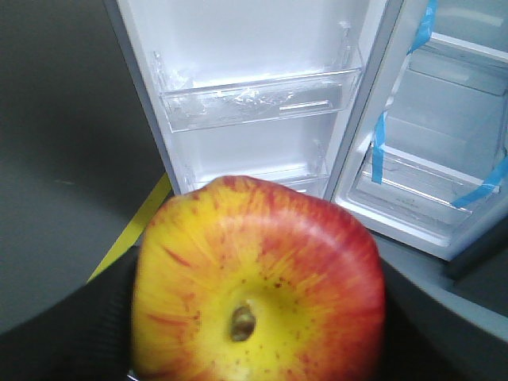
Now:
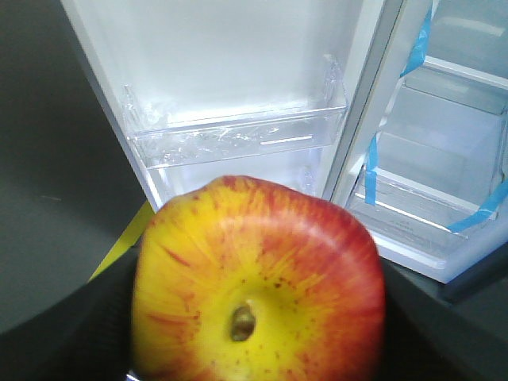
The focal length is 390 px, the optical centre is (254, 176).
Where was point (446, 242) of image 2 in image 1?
[450, 219]
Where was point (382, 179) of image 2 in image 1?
[389, 156]
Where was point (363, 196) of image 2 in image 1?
[370, 174]
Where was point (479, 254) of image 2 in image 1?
[483, 228]
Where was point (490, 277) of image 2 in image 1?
[493, 248]
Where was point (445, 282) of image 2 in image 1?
[449, 259]
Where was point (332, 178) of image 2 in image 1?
[343, 152]
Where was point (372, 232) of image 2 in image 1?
[378, 212]
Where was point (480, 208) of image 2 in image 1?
[484, 182]
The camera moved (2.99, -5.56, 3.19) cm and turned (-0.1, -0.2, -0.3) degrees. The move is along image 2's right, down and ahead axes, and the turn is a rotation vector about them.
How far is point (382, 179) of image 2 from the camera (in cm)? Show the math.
Match in image 1: (389, 156)
Lens distortion: small
Without the rotation = (389, 156) rotated by (0.1, 0.2, 0.3) degrees = (391, 156)
Parallax in y = 156 - 179 = -23 px
Pixels from centre = 156 - 176 = -20 px
Depth = (focal length · move down - pixels from centre · move ahead) / parallax = (390 · (-5.56) - (-20) · 3.19) / (-23) = (-2168.4 - (-63.8)) / (-23) = -2104.6 / (-23) = 91.5 cm
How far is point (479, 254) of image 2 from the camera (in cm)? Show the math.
Match in image 1: (483, 228)
Lens distortion: small
Without the rotation = (483, 228) rotated by (0.1, 0.2, 0.3) degrees = (485, 229)
Parallax in y = 229 - 254 = -25 px
Pixels from centre = 229 - 176 = 53 px
Depth = (focal length · move down - pixels from centre · move ahead) / parallax = (390 · (-5.56) - 53 · 3.19) / (-25) = (-2168.4 - 169.07) / (-25) = -2337.47 / (-25) = 93.5 cm
